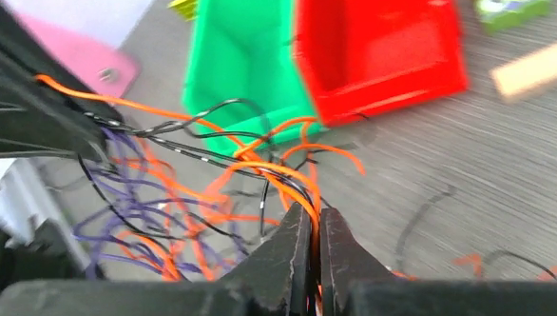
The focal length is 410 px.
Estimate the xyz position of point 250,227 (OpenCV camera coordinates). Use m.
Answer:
(-0.025, 0.065, 0.392)

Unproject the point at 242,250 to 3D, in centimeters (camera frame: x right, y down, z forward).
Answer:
(-3.1, 8.4, 37.8)

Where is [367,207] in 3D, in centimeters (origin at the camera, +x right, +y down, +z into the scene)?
(7.3, 4.1, 32.8)

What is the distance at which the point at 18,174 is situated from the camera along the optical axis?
28.24 inches

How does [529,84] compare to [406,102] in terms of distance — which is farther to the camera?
[406,102]

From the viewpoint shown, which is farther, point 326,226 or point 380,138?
point 380,138

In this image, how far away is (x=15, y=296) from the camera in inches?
1.43

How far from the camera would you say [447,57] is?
0.285 metres

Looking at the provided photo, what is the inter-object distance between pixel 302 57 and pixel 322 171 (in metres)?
0.102

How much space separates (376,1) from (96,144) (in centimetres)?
32.3

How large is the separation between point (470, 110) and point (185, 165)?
1.019 feet

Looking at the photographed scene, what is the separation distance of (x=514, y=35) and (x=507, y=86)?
0.058 metres

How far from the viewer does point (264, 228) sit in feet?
1.242

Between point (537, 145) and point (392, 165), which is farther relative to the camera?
point (392, 165)

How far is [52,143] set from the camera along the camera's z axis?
19.2cm

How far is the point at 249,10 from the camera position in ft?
1.514

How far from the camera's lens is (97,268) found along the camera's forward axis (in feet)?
1.628

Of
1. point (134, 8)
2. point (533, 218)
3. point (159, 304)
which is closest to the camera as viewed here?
point (159, 304)

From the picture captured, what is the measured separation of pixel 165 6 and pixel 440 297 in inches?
27.90

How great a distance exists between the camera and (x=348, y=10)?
1.404 feet

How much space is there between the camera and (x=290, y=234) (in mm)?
111

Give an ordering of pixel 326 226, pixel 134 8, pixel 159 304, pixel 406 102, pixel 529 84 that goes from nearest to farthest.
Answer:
pixel 159 304, pixel 326 226, pixel 529 84, pixel 406 102, pixel 134 8

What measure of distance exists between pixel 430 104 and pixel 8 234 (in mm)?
452
